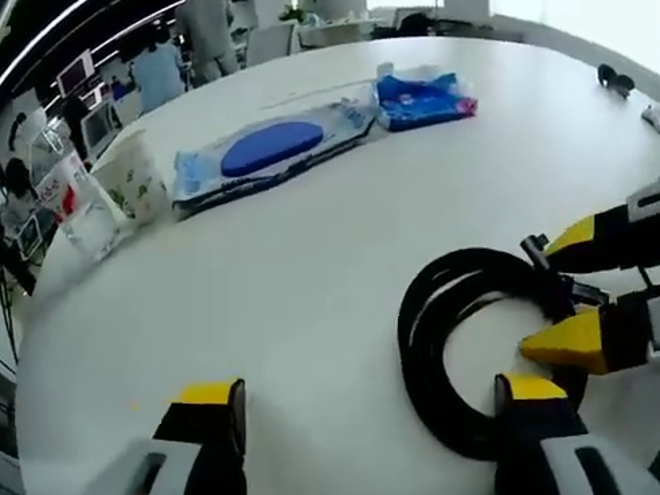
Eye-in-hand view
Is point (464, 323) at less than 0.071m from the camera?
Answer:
No.
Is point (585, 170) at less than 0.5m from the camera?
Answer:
Yes.
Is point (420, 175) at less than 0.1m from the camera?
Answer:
No.
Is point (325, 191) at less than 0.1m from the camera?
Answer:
No.
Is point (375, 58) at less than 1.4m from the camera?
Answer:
Yes.
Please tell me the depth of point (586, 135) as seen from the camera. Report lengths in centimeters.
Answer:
25.1cm.
